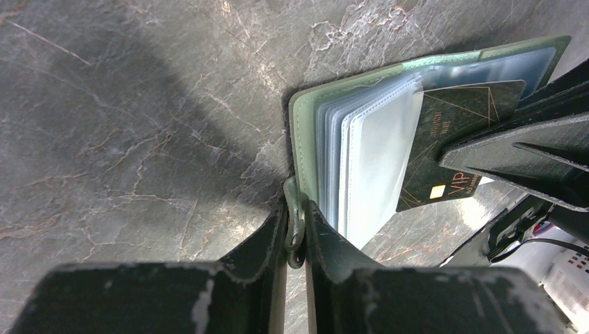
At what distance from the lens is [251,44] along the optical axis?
101 millimetres

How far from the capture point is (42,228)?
10.1 centimetres

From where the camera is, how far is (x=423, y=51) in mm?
140

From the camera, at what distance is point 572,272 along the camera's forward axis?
0.57 metres

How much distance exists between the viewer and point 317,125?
0.13 metres

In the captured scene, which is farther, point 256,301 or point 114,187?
point 114,187

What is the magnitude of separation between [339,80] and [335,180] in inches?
1.74

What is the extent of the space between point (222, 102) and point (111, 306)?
8.6 cm

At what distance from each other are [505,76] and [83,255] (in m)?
0.21

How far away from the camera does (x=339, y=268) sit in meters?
0.07

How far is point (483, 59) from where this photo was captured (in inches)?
5.62

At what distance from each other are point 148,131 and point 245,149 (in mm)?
37

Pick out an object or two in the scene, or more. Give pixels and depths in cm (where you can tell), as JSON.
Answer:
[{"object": "clear sleeve", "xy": [375, 163]}, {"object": "open sage-green folding card holder", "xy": [303, 125], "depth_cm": 12.6}]

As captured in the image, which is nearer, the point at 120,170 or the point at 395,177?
the point at 120,170

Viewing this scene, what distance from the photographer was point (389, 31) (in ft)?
0.41

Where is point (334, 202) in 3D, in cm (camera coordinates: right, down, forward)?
(1.7, 1.7, 14.6)

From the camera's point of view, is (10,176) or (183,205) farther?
(183,205)

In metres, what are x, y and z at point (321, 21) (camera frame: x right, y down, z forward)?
(0.008, -0.053, 0.109)
